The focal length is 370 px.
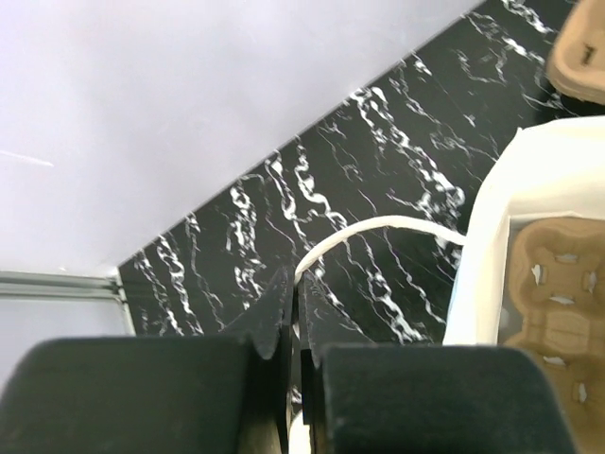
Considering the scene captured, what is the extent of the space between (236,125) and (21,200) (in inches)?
10.48

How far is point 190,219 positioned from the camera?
23.82 inches

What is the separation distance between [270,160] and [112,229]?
259mm

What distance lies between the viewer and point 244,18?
1.163ft

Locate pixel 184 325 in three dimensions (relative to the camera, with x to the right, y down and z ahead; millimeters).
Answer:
(-184, 147, 569)

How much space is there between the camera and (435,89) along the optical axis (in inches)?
18.80

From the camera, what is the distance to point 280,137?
0.539 meters

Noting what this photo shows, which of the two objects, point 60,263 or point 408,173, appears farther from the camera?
point 60,263

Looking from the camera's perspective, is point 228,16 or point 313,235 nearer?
point 228,16

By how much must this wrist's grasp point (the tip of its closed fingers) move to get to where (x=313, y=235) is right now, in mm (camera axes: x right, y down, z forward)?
(15, -13, 360)

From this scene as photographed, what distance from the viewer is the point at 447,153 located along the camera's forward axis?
1.494 ft

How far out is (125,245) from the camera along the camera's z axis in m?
0.604

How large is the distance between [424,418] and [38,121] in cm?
43.0

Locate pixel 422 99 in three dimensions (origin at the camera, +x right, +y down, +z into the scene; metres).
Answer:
(0.155, -0.172, 0.482)

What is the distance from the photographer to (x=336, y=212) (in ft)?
1.646

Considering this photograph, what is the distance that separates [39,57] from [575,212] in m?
0.395

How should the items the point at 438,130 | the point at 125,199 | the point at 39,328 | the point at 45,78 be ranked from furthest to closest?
the point at 39,328 > the point at 125,199 > the point at 438,130 > the point at 45,78

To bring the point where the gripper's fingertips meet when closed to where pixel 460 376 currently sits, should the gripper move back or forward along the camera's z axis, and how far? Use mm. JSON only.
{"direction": "back", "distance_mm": 117}

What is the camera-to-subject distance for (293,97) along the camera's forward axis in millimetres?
478

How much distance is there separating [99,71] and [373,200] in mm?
333

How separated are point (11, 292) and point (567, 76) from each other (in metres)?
0.739

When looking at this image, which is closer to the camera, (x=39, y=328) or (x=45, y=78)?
(x=45, y=78)

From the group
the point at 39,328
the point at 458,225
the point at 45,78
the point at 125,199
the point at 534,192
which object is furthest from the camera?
the point at 39,328

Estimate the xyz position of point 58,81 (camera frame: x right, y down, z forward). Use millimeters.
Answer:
(-220, -133, 326)

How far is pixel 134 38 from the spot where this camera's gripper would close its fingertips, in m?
0.297

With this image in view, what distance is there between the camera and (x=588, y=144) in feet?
0.545

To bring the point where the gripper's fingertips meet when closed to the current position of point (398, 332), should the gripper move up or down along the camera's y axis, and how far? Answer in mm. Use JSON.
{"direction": "down", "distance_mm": 102}
